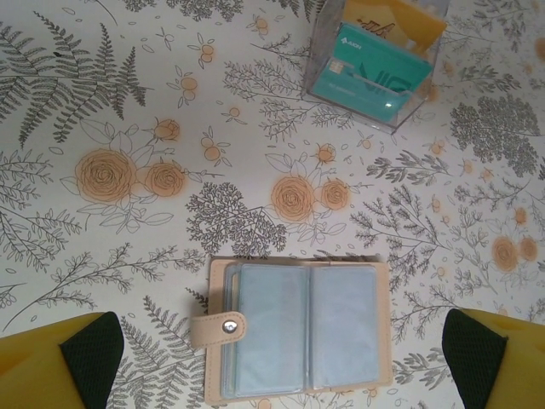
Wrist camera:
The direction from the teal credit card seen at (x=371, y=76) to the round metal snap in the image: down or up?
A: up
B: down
B
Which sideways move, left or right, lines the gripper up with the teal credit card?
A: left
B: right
B
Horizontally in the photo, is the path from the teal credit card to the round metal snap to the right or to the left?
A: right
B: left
B
